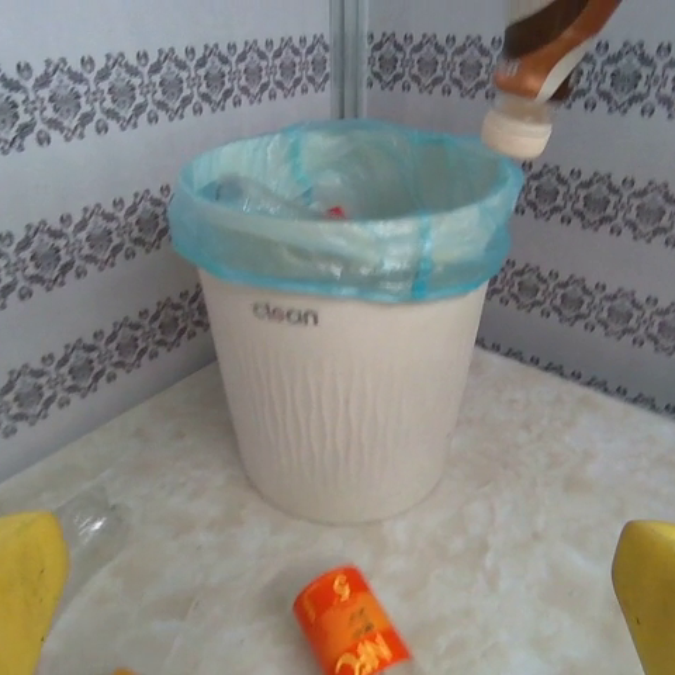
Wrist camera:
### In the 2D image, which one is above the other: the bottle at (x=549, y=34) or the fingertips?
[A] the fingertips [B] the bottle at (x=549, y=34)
B

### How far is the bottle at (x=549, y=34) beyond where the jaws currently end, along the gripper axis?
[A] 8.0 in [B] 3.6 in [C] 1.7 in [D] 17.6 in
A

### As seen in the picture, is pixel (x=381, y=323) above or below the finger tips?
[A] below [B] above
B

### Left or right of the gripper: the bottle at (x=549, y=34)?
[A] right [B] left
A

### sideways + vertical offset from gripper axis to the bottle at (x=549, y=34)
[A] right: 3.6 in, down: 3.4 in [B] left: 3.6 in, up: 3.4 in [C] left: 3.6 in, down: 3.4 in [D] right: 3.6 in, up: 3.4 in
D

